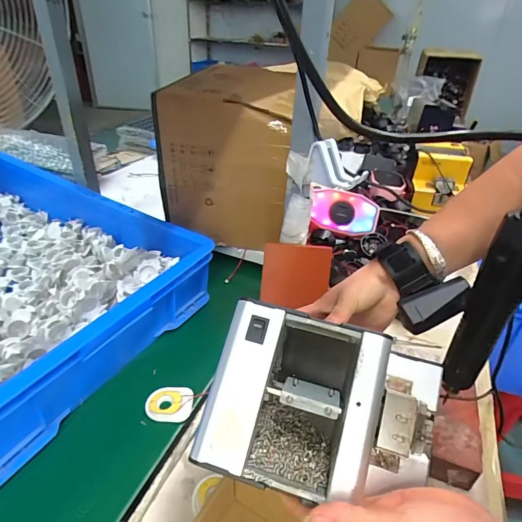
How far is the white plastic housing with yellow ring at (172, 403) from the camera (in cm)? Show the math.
Opposite edges: (144, 405), (193, 405)
Physical span: about 6.2 cm
Span in the image = 193 - 144 = 49 px
Focal length: about 370 px
Depth = focal length * physical span / span in the image = 370 * 6.2 / 49 = 46.8 cm
